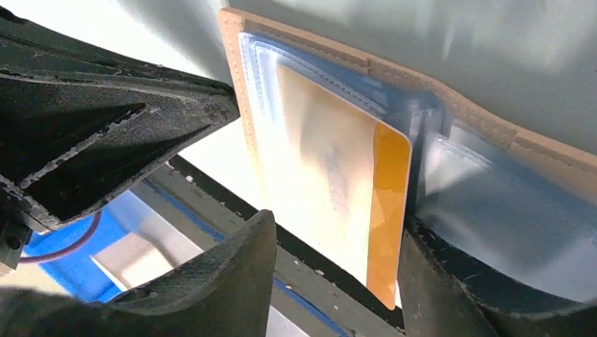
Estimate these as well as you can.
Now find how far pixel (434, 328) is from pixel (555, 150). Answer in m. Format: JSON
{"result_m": 0.048}
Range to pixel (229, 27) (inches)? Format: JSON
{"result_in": 5.6}
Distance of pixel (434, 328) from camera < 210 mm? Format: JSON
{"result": true}
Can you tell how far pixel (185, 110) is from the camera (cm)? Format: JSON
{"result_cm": 16.1}
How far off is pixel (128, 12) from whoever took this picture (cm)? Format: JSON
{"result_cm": 19.5}
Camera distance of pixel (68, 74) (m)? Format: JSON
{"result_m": 0.140}
